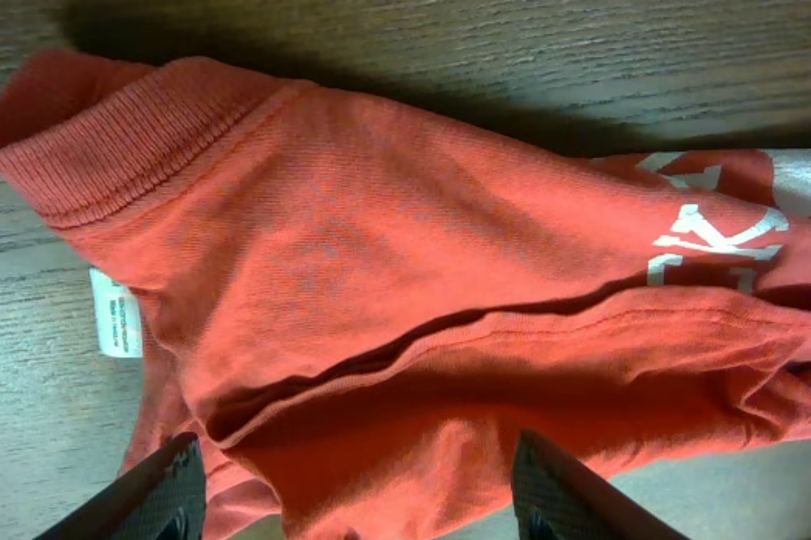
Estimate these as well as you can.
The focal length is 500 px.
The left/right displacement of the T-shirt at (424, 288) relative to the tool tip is 19 mm right.
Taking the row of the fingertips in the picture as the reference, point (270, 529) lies below it.
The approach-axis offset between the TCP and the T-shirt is 61 mm.
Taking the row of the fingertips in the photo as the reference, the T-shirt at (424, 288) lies above it.
